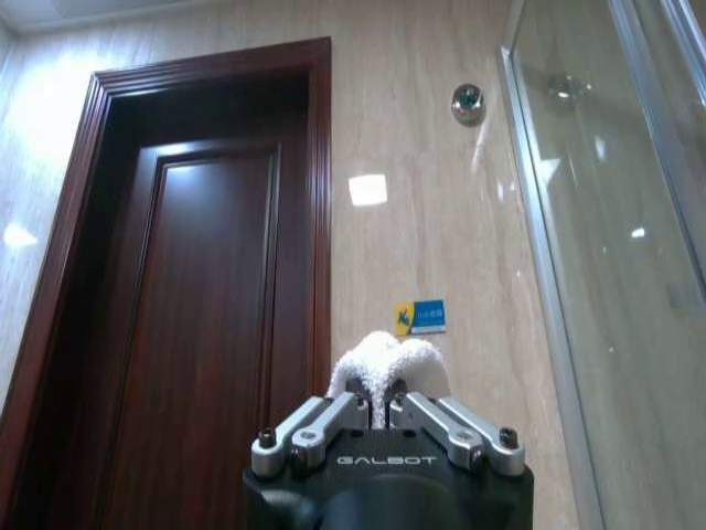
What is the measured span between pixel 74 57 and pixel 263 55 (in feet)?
2.407

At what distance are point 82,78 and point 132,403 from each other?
2.949 ft

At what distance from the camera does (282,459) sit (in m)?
0.123

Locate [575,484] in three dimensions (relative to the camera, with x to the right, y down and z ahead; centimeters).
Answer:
(43.6, 32.2, 70.3)

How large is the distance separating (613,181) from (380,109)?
0.622 metres

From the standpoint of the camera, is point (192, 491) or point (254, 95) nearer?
point (192, 491)

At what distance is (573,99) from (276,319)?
82.5 cm

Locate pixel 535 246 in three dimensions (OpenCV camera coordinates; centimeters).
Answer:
(43.8, -3.8, 86.8)

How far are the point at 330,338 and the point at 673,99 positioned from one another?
0.679m

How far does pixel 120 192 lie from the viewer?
3.924 feet

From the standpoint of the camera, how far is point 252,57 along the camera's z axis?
1165 mm

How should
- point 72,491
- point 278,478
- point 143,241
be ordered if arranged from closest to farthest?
point 278,478
point 72,491
point 143,241

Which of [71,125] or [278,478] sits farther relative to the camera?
[71,125]

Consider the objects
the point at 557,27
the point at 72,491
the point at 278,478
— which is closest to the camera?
the point at 278,478

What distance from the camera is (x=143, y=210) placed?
1.176m

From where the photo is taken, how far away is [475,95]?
1.014 metres

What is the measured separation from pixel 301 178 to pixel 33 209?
83.4cm

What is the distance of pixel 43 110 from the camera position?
1.234m

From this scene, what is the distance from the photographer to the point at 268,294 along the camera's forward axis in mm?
1034

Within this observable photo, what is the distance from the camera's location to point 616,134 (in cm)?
63.4

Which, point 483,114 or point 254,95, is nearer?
point 483,114

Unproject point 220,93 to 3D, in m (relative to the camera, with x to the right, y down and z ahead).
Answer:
(-0.447, -0.431, 1.183)

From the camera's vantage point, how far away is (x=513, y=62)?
1014mm
